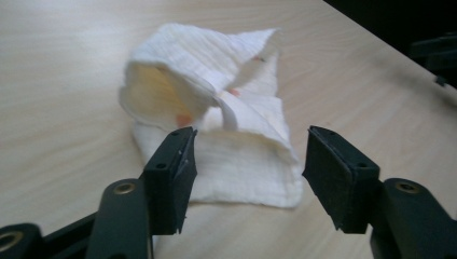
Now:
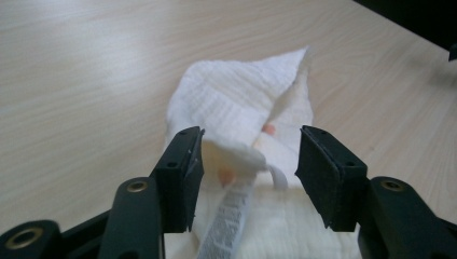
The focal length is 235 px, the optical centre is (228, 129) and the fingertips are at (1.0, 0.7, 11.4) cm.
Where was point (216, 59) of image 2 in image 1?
[189, 24]
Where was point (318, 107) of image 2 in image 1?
[284, 85]
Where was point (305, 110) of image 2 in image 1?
[271, 83]
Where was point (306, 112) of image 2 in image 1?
[271, 85]
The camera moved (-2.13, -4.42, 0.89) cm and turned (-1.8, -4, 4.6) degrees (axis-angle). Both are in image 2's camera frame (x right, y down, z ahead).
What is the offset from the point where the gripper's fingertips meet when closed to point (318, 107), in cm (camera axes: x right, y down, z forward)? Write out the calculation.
Match in image 1: (284, 85)
Lens distortion: small
Corrected for the turn = (284, 85) rotated by (1.8, 4, -4.6) degrees = (298, 71)
Parallax in y = 71 - 107 = -36 px
Pixels from centre = 71 - 129 = -58 px
Depth = (focal length · move down - pixels from centre · move ahead) / parallax = (235 · (-4.42) - (-58) · 0.89) / (-36) = (-1038.7 - (-51.62)) / (-36) = -987.08 / (-36) = 27.4 cm
Right of the camera = (x - centre x) · depth / focal length = (318 - 228) · 27.4 / 235 = 10.5 cm
Down from the camera = (y - centre y) · depth / focal length = (107 - 129) · 27.4 / 235 = -2.6 cm
Offset = (right, down, depth) - fingertips = (10.5, -2.6, 27.4) - (1.0, 0.7, 11.4) = (9.5, -3.3, 16.0) cm
Between the fingers? no
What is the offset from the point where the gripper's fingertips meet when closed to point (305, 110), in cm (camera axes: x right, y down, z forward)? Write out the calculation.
Match in image 1: (271, 83)
Lens distortion: small
Corrected for the turn = (271, 83) rotated by (1.8, 4, -4.6) degrees = (284, 70)
Parallax in y = 70 - 110 = -40 px
Pixels from centre = 70 - 129 = -59 px
Depth = (focal length · move down - pixels from centre · move ahead) / parallax = (235 · (-4.42) - (-59) · 0.89) / (-40) = (-1038.7 - (-52.51)) / (-40) = -986.19 / (-40) = 24.7 cm
Right of the camera = (x - centre x) · depth / focal length = (305 - 228) · 24.7 / 235 = 8.1 cm
Down from the camera = (y - centre y) · depth / focal length = (110 - 129) · 24.7 / 235 = -2.0 cm
Offset = (right, down, depth) - fingertips = (8.1, -2.0, 24.7) - (1.0, 0.7, 11.4) = (7.1, -2.7, 13.3) cm
Between the fingers? no
